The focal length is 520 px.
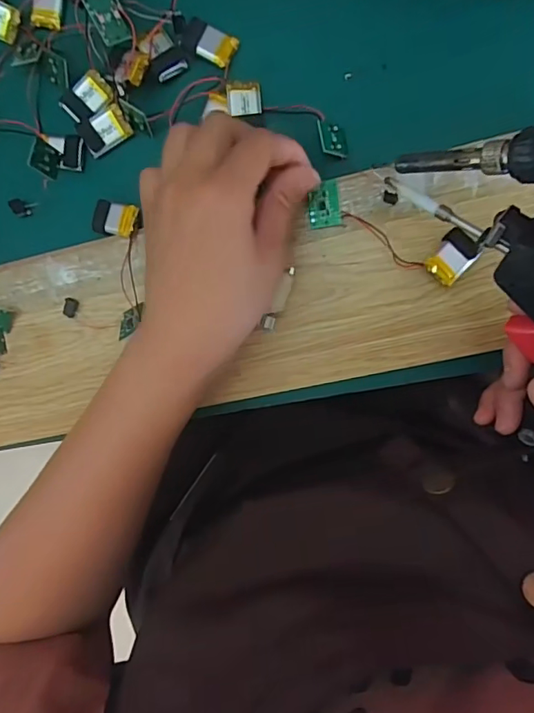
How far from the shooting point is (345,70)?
313 mm

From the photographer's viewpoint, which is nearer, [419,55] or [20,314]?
[419,55]

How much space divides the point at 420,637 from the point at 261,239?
20.4 centimetres

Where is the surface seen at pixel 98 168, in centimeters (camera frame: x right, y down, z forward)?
(-11.0, -12.2, 33.7)

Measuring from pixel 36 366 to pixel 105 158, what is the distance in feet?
0.473

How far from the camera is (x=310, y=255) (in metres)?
0.315

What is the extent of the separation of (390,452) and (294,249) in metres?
0.137

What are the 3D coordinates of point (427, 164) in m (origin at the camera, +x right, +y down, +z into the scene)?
(0.070, -0.084, 0.225)

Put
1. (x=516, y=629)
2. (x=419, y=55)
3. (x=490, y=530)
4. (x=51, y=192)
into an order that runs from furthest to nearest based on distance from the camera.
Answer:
(x=51, y=192), (x=419, y=55), (x=490, y=530), (x=516, y=629)

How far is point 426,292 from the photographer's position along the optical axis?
1.014 ft

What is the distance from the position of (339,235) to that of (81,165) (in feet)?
0.570

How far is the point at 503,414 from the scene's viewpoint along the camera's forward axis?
280 millimetres

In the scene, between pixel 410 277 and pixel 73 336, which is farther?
pixel 73 336

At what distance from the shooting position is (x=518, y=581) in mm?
231

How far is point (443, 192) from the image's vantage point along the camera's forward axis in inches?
11.91

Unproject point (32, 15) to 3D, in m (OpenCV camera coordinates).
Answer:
(-0.150, -0.217, 0.329)

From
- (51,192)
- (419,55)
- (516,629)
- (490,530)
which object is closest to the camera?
(516,629)

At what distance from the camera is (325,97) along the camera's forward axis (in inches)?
12.55

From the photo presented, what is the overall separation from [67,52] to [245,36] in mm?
112

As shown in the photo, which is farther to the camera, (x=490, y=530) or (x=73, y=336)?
(x=73, y=336)

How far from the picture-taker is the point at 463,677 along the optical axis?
0.217 meters

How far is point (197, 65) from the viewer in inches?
12.61

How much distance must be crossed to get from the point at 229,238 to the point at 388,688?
21.3cm
